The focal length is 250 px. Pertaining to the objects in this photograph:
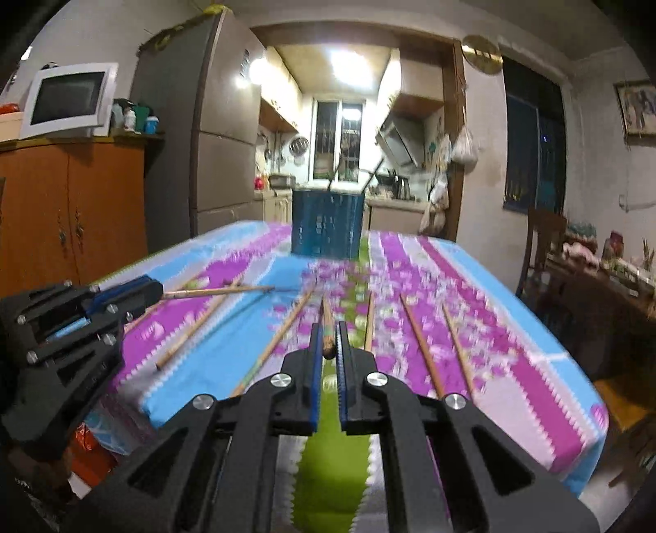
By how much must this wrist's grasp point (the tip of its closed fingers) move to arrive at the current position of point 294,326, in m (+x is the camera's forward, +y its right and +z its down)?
(0.157, -0.042, 0.028)

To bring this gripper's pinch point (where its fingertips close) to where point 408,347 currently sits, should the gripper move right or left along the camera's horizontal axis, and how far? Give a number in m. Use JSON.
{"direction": "right", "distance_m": 0.085}

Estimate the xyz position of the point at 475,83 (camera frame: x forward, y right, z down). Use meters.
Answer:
(1.168, 1.026, -1.326)

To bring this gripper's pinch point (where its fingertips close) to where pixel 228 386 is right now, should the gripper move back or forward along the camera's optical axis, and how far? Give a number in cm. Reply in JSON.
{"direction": "forward", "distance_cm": 5.8}

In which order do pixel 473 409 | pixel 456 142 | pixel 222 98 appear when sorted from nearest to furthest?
1. pixel 473 409
2. pixel 222 98
3. pixel 456 142

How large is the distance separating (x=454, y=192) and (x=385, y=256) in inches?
49.99

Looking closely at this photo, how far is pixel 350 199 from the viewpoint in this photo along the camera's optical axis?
48.5cm

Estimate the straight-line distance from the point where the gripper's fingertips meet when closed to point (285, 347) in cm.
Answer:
13.7

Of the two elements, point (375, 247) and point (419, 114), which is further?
point (419, 114)

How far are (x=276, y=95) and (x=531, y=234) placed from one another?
2696 mm

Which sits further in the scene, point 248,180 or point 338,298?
point 248,180

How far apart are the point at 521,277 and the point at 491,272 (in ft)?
1.000

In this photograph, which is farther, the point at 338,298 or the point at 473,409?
the point at 338,298

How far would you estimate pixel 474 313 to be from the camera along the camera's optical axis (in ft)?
1.092

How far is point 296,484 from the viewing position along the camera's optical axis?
0.115 meters

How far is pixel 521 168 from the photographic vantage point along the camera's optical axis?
54.94 inches

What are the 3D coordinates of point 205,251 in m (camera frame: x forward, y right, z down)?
(0.539, -0.291, -0.047)

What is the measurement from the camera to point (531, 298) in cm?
144.8

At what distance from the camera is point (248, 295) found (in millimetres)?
352

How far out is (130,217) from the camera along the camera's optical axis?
799mm

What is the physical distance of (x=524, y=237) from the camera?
151.6 cm

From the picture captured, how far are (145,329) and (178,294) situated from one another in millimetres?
96

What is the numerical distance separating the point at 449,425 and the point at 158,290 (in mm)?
185

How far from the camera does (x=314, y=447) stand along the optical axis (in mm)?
142

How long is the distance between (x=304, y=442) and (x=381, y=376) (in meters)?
0.111

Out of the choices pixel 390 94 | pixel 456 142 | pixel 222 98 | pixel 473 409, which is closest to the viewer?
pixel 473 409

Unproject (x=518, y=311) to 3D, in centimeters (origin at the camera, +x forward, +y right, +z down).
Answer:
(34.0, 32.6, 6.9)
